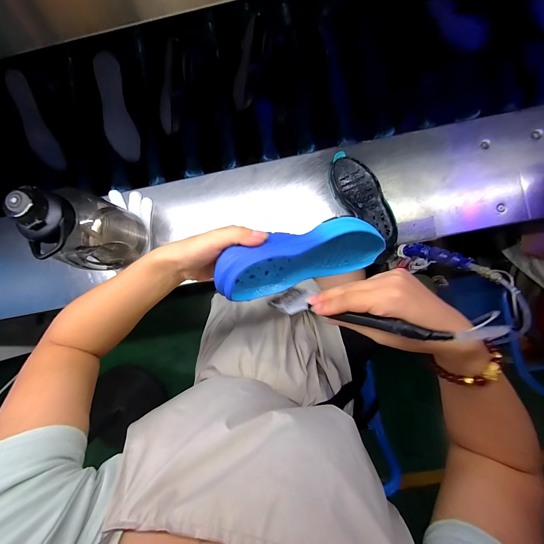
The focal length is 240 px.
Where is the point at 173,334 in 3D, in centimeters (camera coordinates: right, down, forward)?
(-44.3, 27.9, 107.4)

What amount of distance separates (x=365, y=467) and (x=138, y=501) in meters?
0.174

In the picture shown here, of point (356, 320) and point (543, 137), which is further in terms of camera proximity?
point (543, 137)

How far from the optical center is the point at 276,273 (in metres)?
0.298

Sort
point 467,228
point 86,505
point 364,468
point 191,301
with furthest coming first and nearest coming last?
point 191,301, point 467,228, point 364,468, point 86,505

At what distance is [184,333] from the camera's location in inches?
42.66

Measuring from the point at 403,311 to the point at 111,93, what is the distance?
0.703m

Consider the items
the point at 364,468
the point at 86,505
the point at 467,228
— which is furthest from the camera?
the point at 467,228

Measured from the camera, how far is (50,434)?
17.8 cm

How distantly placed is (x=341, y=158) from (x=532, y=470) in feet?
1.693

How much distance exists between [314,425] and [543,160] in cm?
73.9

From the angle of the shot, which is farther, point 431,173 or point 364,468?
point 431,173

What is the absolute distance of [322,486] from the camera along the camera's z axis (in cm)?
17.8

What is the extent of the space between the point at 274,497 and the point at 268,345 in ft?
0.809

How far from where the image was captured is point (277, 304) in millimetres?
288

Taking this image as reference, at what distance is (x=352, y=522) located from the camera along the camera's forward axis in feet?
0.539

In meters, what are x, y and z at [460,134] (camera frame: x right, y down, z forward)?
(0.405, -0.298, 0.529)

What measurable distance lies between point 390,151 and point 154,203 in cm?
52.6

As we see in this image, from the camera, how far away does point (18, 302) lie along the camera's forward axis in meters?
0.561

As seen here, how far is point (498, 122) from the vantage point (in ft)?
1.701

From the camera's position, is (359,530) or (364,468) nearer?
(359,530)

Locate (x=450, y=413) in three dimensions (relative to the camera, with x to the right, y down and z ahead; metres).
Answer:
(0.200, 0.159, 0.276)

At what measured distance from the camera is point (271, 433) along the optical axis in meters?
0.206
